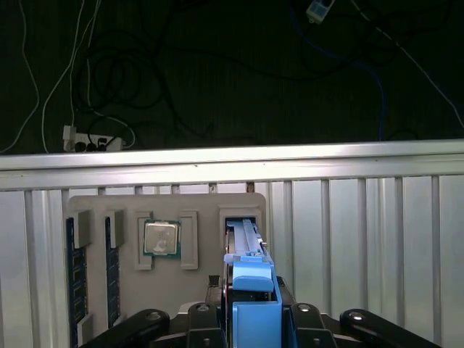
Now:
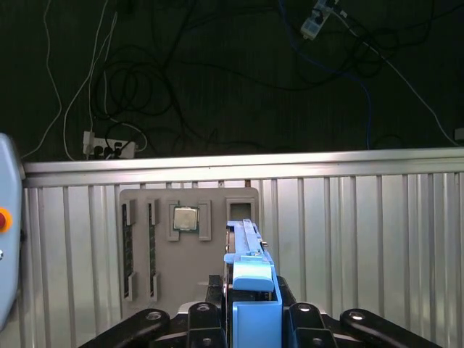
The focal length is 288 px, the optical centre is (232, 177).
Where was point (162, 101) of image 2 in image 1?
[152, 93]
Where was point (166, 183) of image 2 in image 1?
[135, 187]
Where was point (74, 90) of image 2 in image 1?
[53, 80]
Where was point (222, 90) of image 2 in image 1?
[219, 81]
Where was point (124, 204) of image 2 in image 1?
[70, 218]
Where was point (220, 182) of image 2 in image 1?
[211, 185]
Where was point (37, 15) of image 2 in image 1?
out of view
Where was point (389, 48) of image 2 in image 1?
[404, 34]
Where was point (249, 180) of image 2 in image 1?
[251, 183]
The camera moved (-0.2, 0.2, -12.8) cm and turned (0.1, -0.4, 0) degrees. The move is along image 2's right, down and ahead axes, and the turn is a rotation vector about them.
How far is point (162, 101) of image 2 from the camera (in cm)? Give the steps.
In image 1: (152, 93)
Lens distortion: small
Without the rotation = (152, 93) rotated by (-0.1, 0.4, 0) degrees = (154, 94)
Disparity in x = 154 − 162 = -8 px, too small to triangulate
Depth ≈ 125.4 cm
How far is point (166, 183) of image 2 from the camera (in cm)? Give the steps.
In image 1: (135, 187)
Lens distortion: small
Without the rotation = (135, 187) rotated by (-0.1, 0.4, 0) degrees = (137, 187)
Disparity in x = 137 − 166 = -29 px
Pixels from centre = 137 − 232 = -95 px
Depth = (focal length × move right − pixels from centre × move ahead) ÷ disparity = (288 × (-0.2) − (-95) × (-12.8)) ÷ (-29) = (-57.6 − 1216) ÷ (-29) = -1273.6 ÷ (-29) = 43.9 cm
